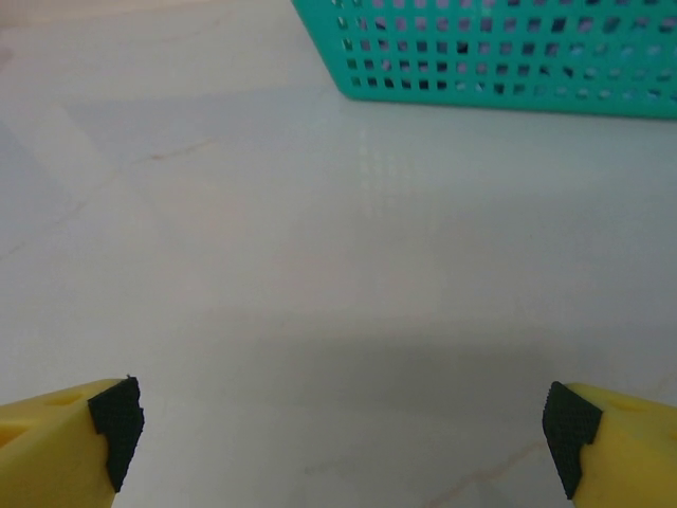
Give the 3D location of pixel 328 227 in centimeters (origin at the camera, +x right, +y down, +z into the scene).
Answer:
(-0.4, -1.4, 21.8)

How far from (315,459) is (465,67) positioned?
0.209m

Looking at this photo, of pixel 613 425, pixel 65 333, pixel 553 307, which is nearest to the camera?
pixel 613 425

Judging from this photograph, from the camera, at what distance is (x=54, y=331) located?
0.207 meters

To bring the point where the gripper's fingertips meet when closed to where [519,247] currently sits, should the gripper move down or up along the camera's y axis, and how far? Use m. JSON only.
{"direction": "up", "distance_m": 0.037}

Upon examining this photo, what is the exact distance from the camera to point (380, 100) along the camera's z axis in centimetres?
26.8

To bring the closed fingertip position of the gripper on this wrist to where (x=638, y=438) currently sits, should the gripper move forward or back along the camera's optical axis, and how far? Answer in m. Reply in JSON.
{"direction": "back", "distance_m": 0.027}

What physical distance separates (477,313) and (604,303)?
5.2cm

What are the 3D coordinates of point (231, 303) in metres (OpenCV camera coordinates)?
(-0.051, 0.024, 0.200)

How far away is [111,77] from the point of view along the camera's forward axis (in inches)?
13.99

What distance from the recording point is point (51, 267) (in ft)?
0.766

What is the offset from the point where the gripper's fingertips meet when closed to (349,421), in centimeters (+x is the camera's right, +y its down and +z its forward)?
(0.4, 3.1, 6.6)

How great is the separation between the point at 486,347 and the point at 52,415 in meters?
0.146

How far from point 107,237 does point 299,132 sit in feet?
0.434

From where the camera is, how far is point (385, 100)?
0.266 m

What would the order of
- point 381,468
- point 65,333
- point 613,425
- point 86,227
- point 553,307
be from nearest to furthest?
point 613,425 → point 381,468 → point 553,307 → point 65,333 → point 86,227

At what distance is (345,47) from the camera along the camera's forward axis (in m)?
0.235

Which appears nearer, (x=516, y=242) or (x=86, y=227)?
(x=516, y=242)

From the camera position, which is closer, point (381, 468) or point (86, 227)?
point (381, 468)

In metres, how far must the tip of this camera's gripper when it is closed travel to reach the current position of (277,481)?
0.079

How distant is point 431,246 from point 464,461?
9.5cm

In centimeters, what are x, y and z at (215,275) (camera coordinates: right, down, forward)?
(-6.2, 1.1, 21.1)

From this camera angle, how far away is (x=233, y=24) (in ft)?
1.238

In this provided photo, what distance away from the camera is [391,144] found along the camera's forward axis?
24.8 centimetres

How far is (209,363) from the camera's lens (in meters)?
0.183

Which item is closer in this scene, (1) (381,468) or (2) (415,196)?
(1) (381,468)

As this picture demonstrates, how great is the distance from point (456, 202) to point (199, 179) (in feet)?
0.506
